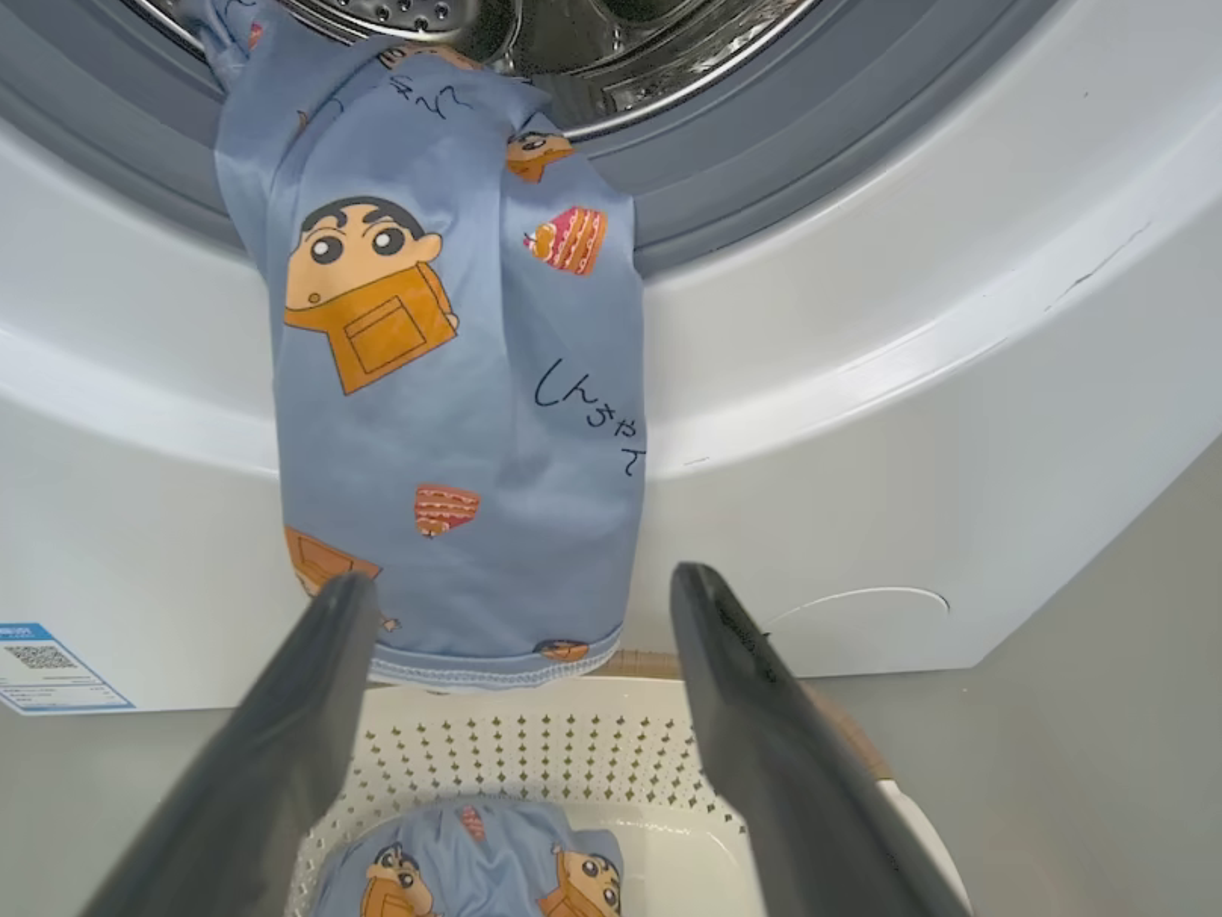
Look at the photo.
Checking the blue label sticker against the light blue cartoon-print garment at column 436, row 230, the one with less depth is the light blue cartoon-print garment.
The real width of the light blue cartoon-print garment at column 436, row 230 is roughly 11 cm.
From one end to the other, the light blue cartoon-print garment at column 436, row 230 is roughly 23 cm.
